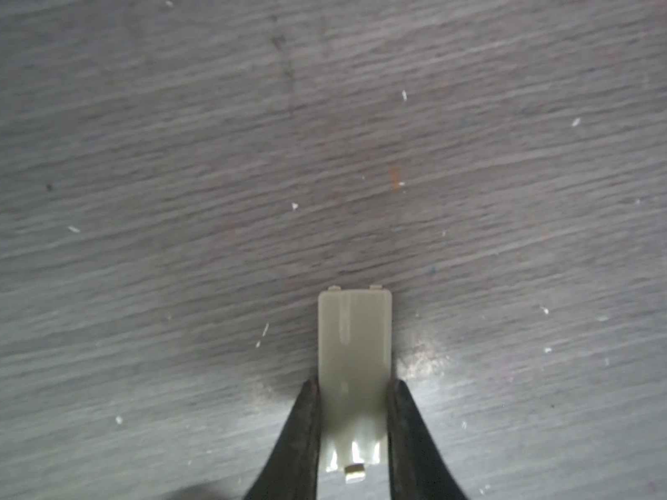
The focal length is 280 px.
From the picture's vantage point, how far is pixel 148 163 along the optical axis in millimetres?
85

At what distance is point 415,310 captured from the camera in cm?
9.4

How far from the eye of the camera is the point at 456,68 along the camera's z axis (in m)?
0.077

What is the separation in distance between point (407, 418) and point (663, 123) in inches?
4.49

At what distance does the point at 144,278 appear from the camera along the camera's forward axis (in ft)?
0.304

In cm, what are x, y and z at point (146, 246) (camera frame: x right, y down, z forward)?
(-5.7, -0.1, 9.0)

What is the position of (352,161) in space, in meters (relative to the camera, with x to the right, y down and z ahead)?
(0.006, -0.025, 0.083)

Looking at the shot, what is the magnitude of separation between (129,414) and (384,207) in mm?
110

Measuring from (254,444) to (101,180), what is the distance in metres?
0.096

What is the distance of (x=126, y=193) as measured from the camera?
8.7 centimetres

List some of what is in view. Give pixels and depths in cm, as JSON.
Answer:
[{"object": "small beige battery cover", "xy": [354, 346], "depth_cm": 8.8}]

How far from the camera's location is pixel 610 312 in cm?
9.3

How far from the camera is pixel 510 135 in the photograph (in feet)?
0.264

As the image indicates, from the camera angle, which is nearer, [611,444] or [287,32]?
[287,32]

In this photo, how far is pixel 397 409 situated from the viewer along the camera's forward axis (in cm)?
7.8
